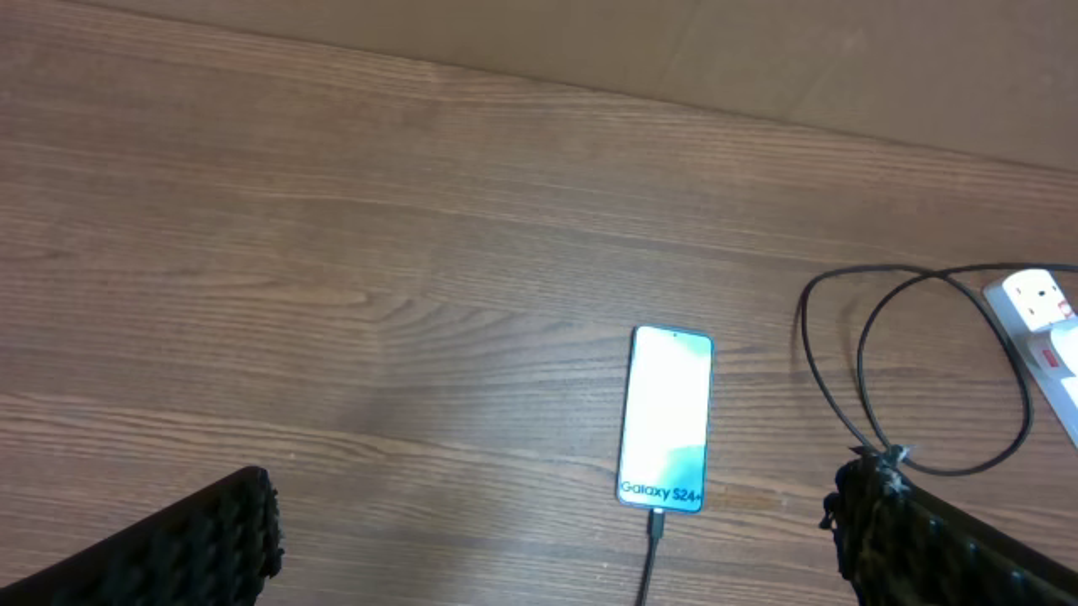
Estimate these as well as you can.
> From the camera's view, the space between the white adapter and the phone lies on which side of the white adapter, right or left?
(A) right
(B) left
B
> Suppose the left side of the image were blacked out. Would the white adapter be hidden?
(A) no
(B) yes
A
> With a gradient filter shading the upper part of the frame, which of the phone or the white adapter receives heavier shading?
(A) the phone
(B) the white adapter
B
